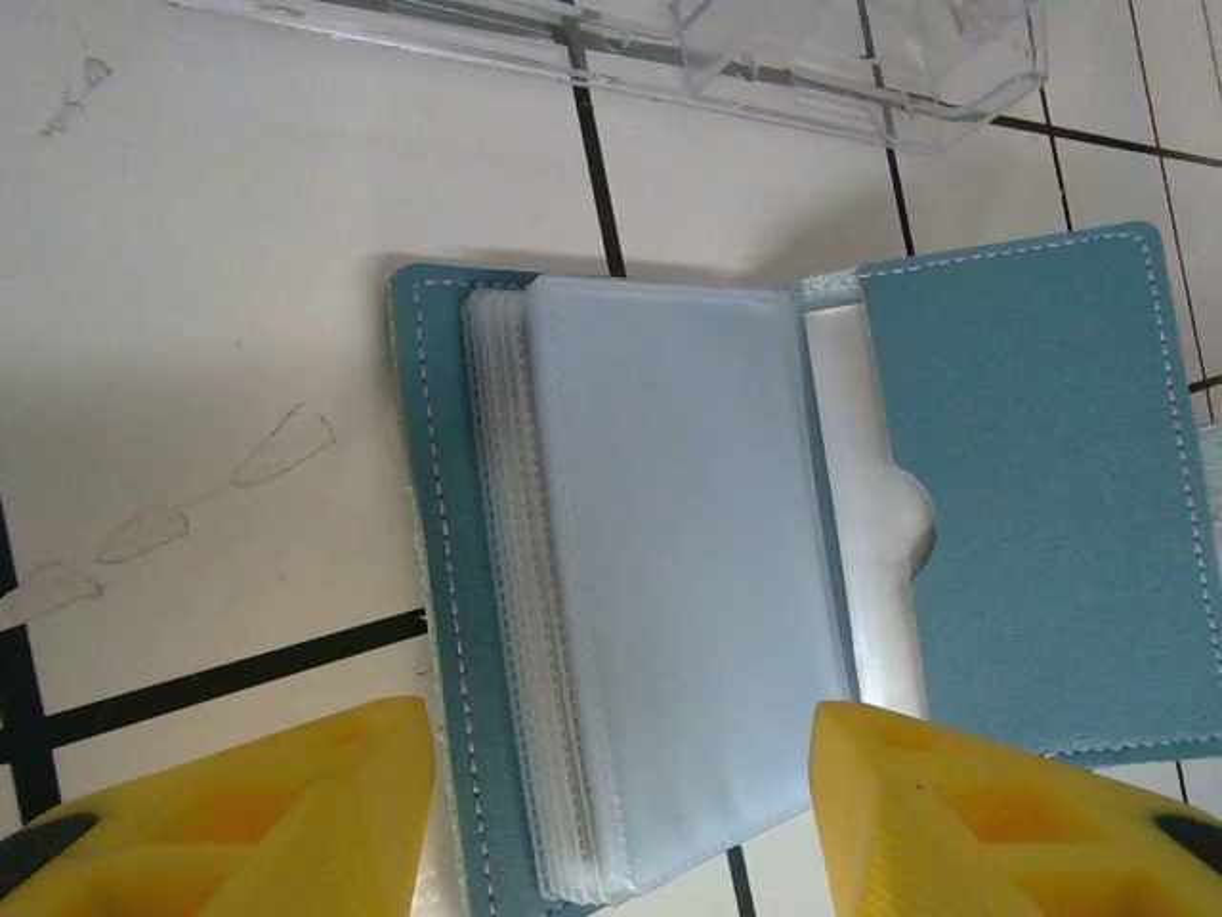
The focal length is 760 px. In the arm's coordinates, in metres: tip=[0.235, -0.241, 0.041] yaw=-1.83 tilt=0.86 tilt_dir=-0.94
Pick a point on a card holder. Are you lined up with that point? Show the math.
Card holder: at (671, 572)
Where the gripper would land if it went straight down: (520, 711)
Offset right in the picture ~ 0.022 m
Offset up in the picture ~ 0.021 m
Picture right, in the arm's axes = (cos(yaw), sin(yaw)) = (cos(-1.83), sin(-1.83)) = (-0.256, -0.967)
Picture up, in the arm's axes = (-sin(yaw), cos(yaw)) = (0.967, -0.256)
Move = offset right * picture right + offset up * picture up = 0.022 * (-0.256, -0.967) + 0.021 * (0.967, -0.256) = (0.015, -0.027) m
Target = tip + move = (0.235, -0.241) + (0.015, -0.027) = (0.250, -0.268) m
Distance to move = sqrt(0.015**2 + (-0.027)**2) = 0.031 m
Lined up (within 0.02 m)? 0.031 >= 0.02, so no
